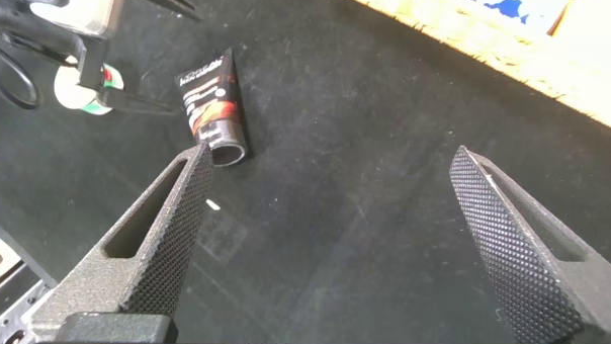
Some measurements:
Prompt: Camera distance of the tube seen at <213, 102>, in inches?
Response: 13.1 in

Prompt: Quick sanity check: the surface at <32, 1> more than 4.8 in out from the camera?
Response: yep

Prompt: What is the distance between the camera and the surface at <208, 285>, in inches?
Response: 13.8 in

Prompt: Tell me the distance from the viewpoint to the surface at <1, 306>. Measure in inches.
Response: 17.4 in

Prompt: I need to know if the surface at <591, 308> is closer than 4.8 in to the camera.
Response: yep

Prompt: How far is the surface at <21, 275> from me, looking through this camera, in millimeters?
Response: 445 mm

